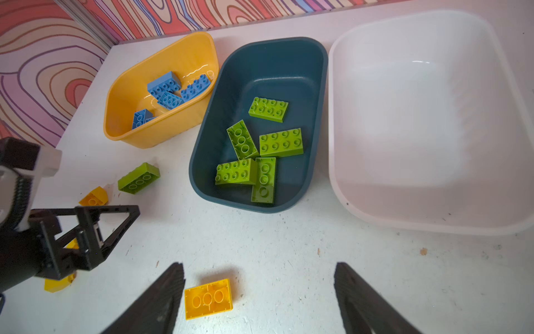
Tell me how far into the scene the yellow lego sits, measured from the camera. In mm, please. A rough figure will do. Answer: Roughly 238 mm.
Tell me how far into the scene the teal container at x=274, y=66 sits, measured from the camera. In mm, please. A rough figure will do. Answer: Roughly 324 mm.
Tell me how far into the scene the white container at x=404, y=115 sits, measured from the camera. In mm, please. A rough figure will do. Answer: Roughly 255 mm.
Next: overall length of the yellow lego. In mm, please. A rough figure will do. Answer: Roughly 64 mm.
